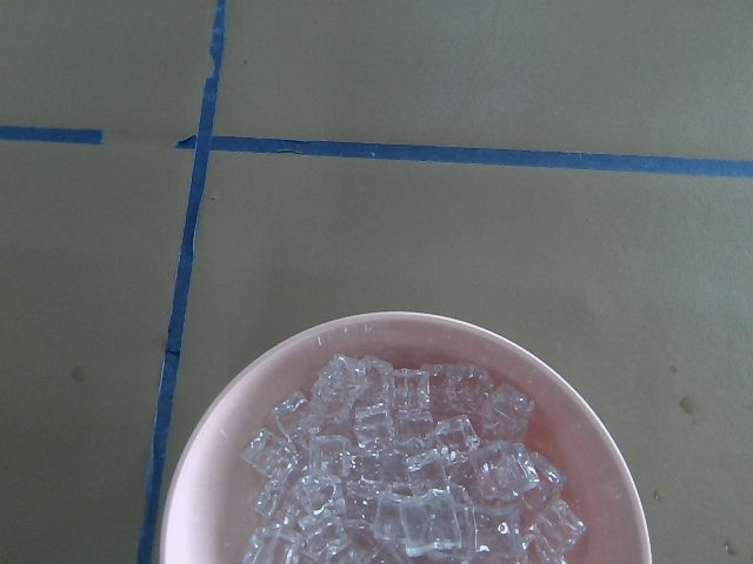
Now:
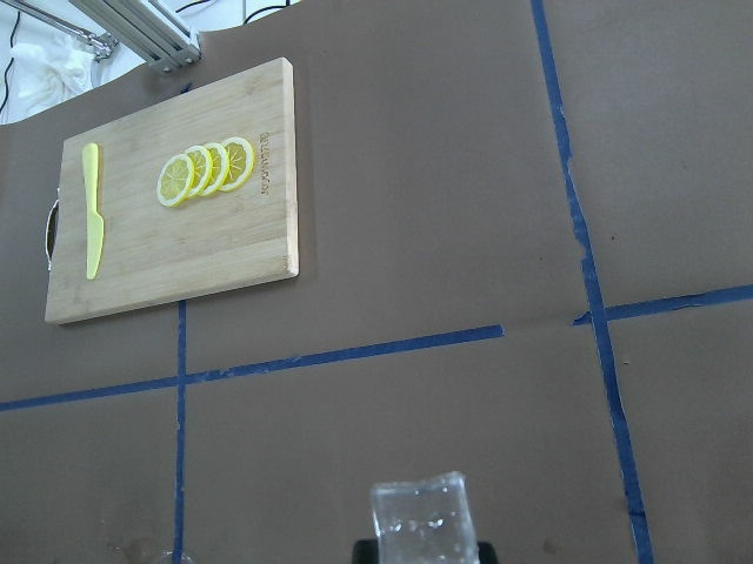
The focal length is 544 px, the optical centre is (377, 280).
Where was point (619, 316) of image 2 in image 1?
[223, 148]
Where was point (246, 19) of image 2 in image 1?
out of view
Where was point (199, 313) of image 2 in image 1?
out of view
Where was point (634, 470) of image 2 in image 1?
[184, 309]
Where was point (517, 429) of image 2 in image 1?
[83, 247]
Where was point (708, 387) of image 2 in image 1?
[280, 237]
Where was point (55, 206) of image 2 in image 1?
out of view
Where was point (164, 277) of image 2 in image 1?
out of view
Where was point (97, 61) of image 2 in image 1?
out of view
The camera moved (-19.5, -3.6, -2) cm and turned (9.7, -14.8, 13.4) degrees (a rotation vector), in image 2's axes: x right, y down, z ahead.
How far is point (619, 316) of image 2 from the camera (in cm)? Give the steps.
Match in image 1: (223, 148)
Lens distortion: small
With the camera's turn undone = (223, 148) rotated by (-9.7, 14.8, -13.4) degrees = (354, 266)
Shift in x = 354 - 619 = -265 px
Pixels from centre = 354 - 377 = -23 px
Depth = (focal length × move right - pixels from centre × move ahead) / shift = (544 × (-19.5) - (-23) × (-2)) / (-265) = (-10608 - 46) / (-265) = -10654 / (-265) = 40.2 cm
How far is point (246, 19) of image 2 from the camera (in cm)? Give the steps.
Match in image 1: out of view, so can't triangulate
Estimated depth ≈ 69.6 cm
